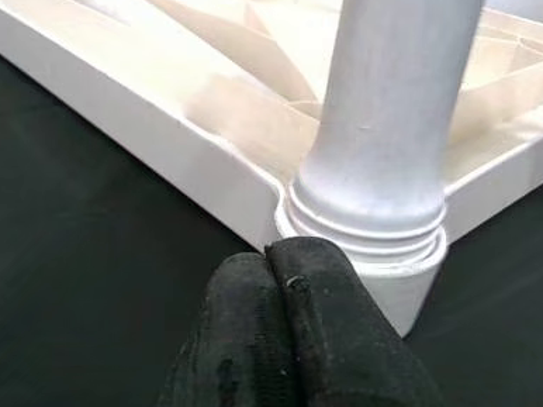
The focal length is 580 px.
Question: Need to know if the spot at pixel x=536, y=165 is further from the camera than the spot at pixel x=145, y=237.
1. Yes
2. No
Answer: 1

Question: The spot at pixel x=350, y=355 vs the spot at pixel x=139, y=303: is the first one farther from the camera?
1. Yes
2. No
Answer: 2

Question: Now find how far the spot at pixel x=111, y=206 is from the spot at pixel x=139, y=303.
1. 12.1 cm
2. 2.8 cm
3. 5.8 cm
Answer: 3

Question: For the spot at pixel x=308, y=371 and the spot at pixel x=111, y=206, whose distance to the camera is larger?
1. the spot at pixel x=111, y=206
2. the spot at pixel x=308, y=371
Answer: 1

Question: What's the distance from my viewpoint to the spot at pixel x=107, y=90?
1. 48.1 cm
2. 93.7 cm
3. 182.6 cm
4. 24.7 cm
Answer: 4

